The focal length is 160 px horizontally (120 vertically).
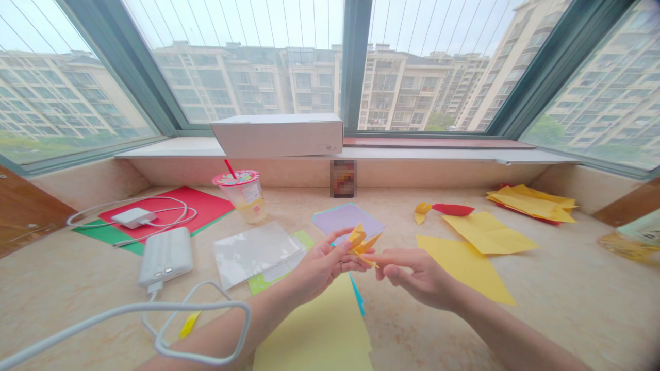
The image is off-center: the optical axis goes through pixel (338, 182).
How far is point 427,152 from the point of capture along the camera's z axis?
0.606 metres

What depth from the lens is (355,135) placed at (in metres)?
0.765

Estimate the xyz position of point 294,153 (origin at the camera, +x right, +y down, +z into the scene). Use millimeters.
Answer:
(-144, -126, 538)

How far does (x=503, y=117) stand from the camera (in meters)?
0.768

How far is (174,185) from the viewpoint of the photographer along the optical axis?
613 mm

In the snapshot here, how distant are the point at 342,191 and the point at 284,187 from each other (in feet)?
0.791

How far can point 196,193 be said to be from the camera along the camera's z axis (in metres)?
0.587

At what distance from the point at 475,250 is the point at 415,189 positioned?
31.9 centimetres

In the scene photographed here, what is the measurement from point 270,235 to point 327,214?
6.46 inches

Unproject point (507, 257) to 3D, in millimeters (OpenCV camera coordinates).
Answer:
(366, 216, 352)

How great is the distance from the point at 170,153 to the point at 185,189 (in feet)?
0.583

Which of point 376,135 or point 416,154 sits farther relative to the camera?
point 376,135

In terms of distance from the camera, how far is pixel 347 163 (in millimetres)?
535

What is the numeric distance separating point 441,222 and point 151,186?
40.15 inches

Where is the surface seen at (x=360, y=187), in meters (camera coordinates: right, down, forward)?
(0.087, 0.026, 0.652)

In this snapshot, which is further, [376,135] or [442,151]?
[376,135]

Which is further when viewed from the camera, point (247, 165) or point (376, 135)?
point (376, 135)

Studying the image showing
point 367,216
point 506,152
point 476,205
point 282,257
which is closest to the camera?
point 282,257

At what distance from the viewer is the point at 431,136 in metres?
0.759

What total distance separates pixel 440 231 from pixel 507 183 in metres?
0.481

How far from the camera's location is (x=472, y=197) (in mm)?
595

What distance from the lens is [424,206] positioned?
18.56 inches

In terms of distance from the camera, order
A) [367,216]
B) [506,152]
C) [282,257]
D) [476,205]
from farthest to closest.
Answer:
[506,152] → [476,205] → [367,216] → [282,257]
